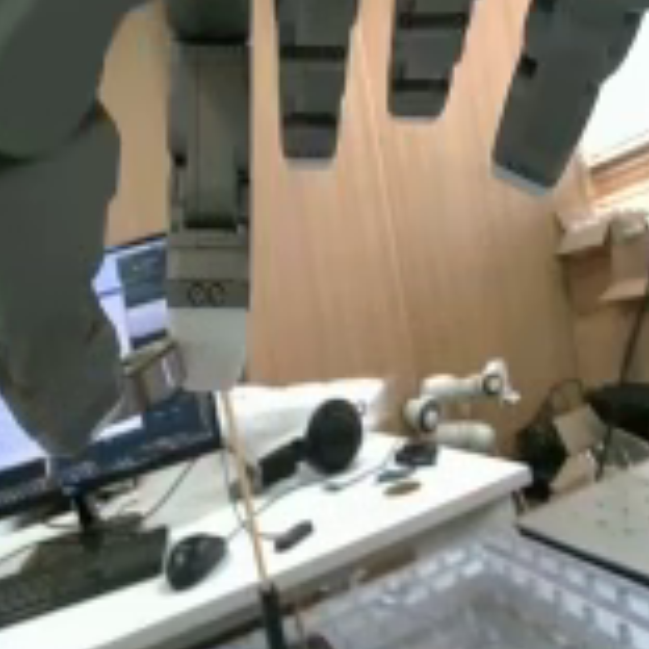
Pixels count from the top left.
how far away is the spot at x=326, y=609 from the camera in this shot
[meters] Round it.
0.42
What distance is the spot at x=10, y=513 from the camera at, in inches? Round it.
37
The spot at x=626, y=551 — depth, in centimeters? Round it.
39
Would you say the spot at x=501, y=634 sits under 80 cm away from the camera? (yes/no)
Yes.
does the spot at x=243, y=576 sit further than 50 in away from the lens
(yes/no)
No.
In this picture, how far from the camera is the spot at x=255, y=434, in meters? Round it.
1.12
